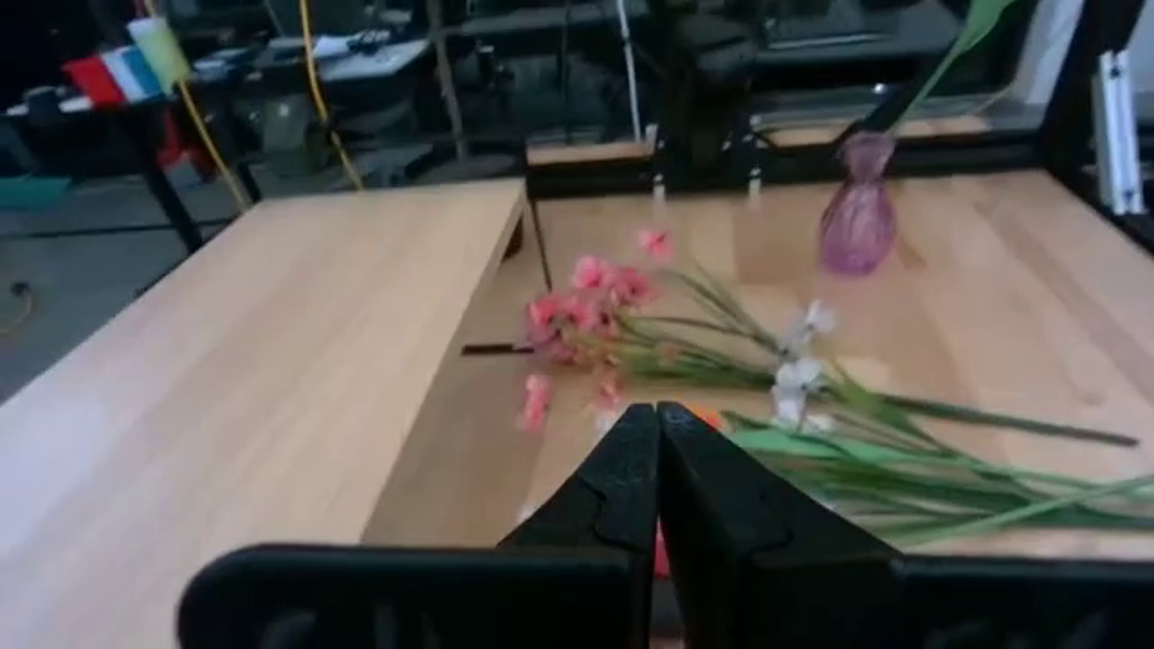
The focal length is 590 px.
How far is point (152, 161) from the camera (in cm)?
259.3
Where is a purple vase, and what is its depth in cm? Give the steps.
Location: (859, 224)
Edges: (858, 134), (858, 274)
Apparent size = 274 - 134 = 140 px
Actual size: about 11.6 cm
Depth = focal length * actual size / apparent size = 590 * 11.6 / 140 = 48.9 cm
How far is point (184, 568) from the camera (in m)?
0.164
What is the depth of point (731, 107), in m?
0.633
